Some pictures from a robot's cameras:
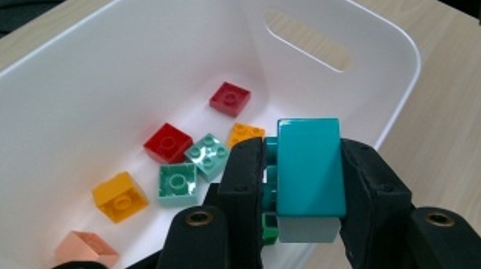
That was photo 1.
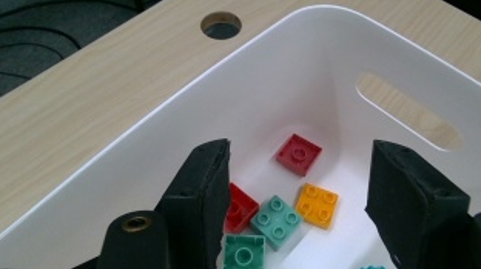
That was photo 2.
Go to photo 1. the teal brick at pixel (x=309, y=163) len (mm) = 36
